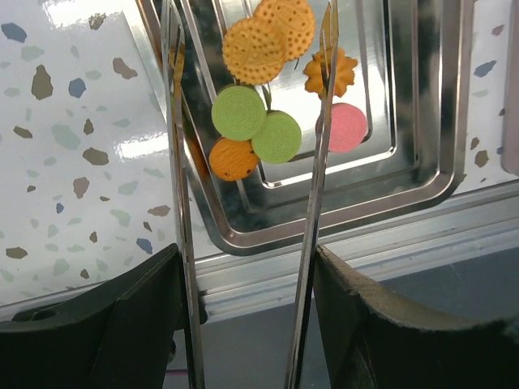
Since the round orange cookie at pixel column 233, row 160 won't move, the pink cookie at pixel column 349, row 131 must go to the left in the image to meet it.
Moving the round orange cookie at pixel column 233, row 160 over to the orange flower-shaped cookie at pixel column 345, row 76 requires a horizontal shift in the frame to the right.
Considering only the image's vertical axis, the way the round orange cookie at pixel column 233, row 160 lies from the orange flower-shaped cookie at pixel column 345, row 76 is down.
